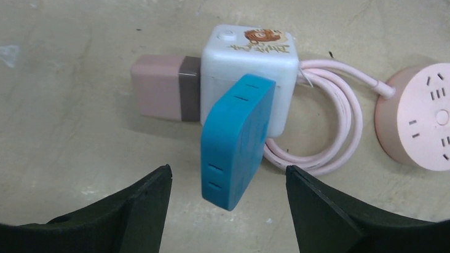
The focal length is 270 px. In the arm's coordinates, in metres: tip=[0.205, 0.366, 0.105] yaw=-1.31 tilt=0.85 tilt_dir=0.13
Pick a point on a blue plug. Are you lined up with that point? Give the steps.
Blue plug: pixel (235, 140)
Spot straight below the gripper: (229, 173)
Error right in the image ≈ -0.003 m
Error up in the image ≈ 0.019 m
Image right, in the arm's axes = (cos(yaw), sin(yaw)) = (cos(-1.31), sin(-1.31)) = (0.258, -0.966)
Image up, in the arm's axes = (-sin(yaw), cos(yaw)) = (0.966, 0.258)
Move = error right · image right + error up · image up = -0.003 · (0.258, -0.966) + 0.019 · (0.966, 0.258) = (0.018, 0.008) m
Goal = tip + move = (0.205, 0.366) + (0.018, 0.008) = (0.223, 0.374) m
Length of the move = √(0.018² + 0.008²) = 0.01970 m
Lined up (within 0.02 m)? 0.01970 < 0.02, so yes
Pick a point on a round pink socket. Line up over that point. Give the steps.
Round pink socket: pixel (440, 115)
Spot straight below the gripper: (229, 173)
Error right in the image ≈ 0.206 m
Error up in the image ≈ 0.038 m
Image right, in the arm's axes = (cos(yaw), sin(yaw)) = (cos(-1.31), sin(-1.31)) = (0.258, -0.966)
Image up, in the arm's axes = (-sin(yaw), cos(yaw)) = (0.966, 0.258)
Move = error right · image right + error up · image up = 0.206 · (0.258, -0.966) + 0.038 · (0.966, 0.258) = (0.090, -0.189) m
Goal = tip + move = (0.205, 0.366) + (0.090, -0.189) = (0.295, 0.177) m
Length of the move = √(0.090² + (-0.189)²) = 0.209 m
Lined up before the move (within 0.02 m)? 0.209 ≥ 0.02, so no
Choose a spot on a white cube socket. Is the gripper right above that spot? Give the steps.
White cube socket: pixel (246, 60)
Spot straight below the gripper: (229, 173)
Error right in the image ≈ 0.008 m
Error up in the image ≈ 0.062 m
Image right, in the arm's axes = (cos(yaw), sin(yaw)) = (cos(-1.31), sin(-1.31)) = (0.258, -0.966)
Image up, in the arm's axes = (-sin(yaw), cos(yaw)) = (0.966, 0.258)
Move = error right · image right + error up · image up = 0.008 · (0.258, -0.966) + 0.062 · (0.966, 0.258) = (0.062, 0.008) m
Goal = tip + move = (0.205, 0.366) + (0.062, 0.008) = (0.267, 0.374) m
Length of the move = √(0.062² + 0.008²) = 0.063 m
Lined up (within 0.02 m)? 0.063 ≥ 0.02, so no
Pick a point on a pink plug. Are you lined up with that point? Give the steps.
Pink plug: pixel (157, 86)
Spot straight below the gripper: (229, 173)
Error right in the image ≈ -0.042 m
Error up in the image ≈ 0.052 m
Image right, in the arm's axes = (cos(yaw), sin(yaw)) = (cos(-1.31), sin(-1.31)) = (0.258, -0.966)
Image up, in the arm's axes = (-sin(yaw), cos(yaw)) = (0.966, 0.258)
Move = error right · image right + error up · image up = -0.042 · (0.258, -0.966) + 0.052 · (0.966, 0.258) = (0.039, 0.054) m
Goal = tip + move = (0.205, 0.366) + (0.039, 0.054) = (0.244, 0.420) m
Length of the move = √(0.039² + 0.054²) = 0.067 m
Lined up (within 0.02 m)? 0.067 ≥ 0.02, so no
